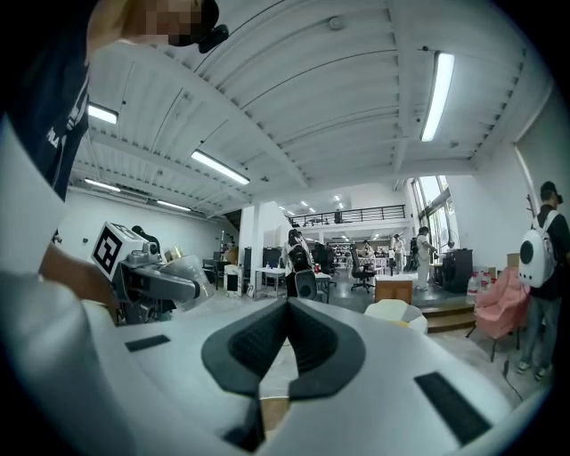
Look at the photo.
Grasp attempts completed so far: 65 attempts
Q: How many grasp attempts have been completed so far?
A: So far, 65 grasp attempts have been completed.
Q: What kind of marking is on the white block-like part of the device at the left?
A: It has a black and white square marker with a blocky pattern.
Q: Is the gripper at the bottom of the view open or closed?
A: The gripper looks closed, with its black fingers meeting at the tips.
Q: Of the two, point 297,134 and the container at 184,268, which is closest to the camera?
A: The container at 184,268.
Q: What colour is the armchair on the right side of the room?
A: Pink
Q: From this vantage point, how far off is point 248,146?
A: Roughly 6.7 ft.
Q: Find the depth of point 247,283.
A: Roughly 12.1 ft.
